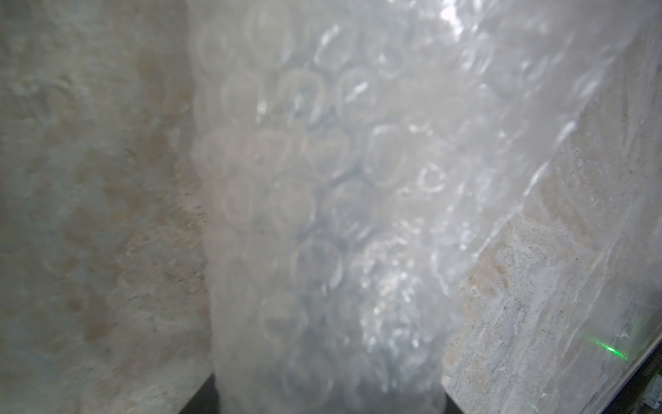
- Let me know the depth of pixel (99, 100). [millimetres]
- ~67 mm
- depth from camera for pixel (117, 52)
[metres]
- ~0.066 m
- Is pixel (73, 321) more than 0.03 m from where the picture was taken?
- yes
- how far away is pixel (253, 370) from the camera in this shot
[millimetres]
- ~83 mm
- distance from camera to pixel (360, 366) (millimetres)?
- ~85 mm
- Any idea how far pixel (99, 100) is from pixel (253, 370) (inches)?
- ~3.7 in
